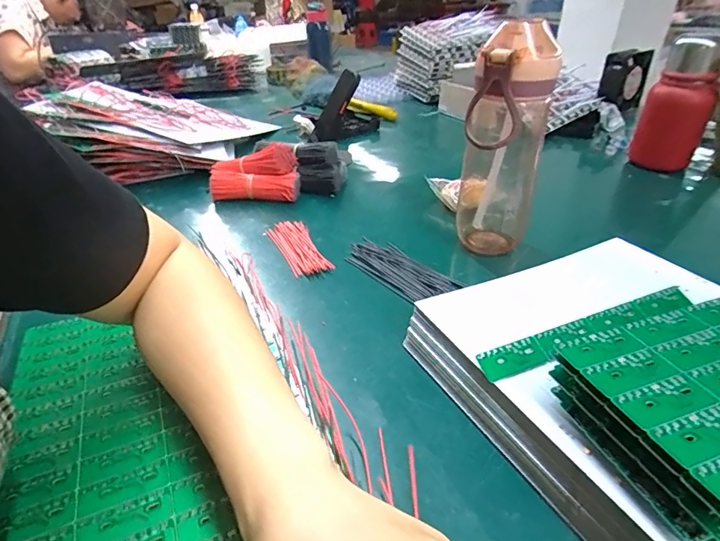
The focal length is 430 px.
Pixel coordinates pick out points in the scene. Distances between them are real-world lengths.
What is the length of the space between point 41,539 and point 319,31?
1.51 m

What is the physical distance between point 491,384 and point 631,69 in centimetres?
94.4

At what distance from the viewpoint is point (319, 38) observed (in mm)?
1431

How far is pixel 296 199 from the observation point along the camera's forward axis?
1.983 feet

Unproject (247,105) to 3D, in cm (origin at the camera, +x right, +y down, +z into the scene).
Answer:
(-32.4, -47.2, 124.3)

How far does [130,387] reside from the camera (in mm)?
311

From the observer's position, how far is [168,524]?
228 mm

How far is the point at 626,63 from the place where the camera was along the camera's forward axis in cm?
91.0

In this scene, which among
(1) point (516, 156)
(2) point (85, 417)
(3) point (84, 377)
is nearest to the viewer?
(2) point (85, 417)

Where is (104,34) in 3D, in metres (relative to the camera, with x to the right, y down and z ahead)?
(-0.788, -0.726, 1.336)

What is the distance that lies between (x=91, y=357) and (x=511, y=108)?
0.40 m

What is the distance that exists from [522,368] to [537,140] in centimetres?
22.7

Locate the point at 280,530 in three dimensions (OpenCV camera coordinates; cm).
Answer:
(-3.1, 10.2, 16.9)

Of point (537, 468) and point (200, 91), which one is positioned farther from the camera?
point (200, 91)

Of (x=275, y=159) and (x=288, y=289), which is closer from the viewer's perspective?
(x=288, y=289)

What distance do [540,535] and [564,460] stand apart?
4.2 centimetres

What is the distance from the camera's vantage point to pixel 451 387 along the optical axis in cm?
30.5

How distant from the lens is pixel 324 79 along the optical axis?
1.07m

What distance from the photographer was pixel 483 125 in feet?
1.41

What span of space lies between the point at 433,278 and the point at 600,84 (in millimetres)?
776

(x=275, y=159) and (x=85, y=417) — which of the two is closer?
(x=85, y=417)

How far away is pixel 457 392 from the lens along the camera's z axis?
301 millimetres

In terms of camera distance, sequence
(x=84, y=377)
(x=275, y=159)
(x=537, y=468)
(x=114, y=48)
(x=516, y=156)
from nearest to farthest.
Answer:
(x=537, y=468) < (x=84, y=377) < (x=516, y=156) < (x=275, y=159) < (x=114, y=48)
